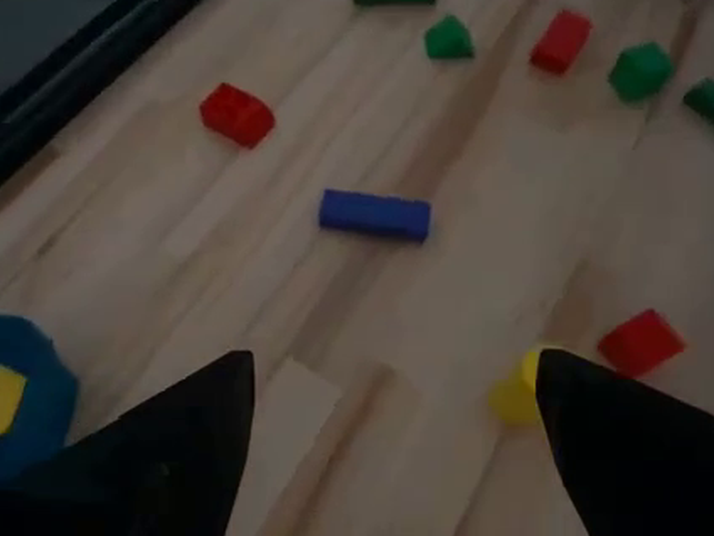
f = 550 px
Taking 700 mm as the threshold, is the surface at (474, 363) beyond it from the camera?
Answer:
No.
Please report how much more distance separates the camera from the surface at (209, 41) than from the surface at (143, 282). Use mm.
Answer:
109
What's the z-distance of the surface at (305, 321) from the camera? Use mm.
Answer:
352
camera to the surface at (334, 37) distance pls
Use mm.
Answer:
475
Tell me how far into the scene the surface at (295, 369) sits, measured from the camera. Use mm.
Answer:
336
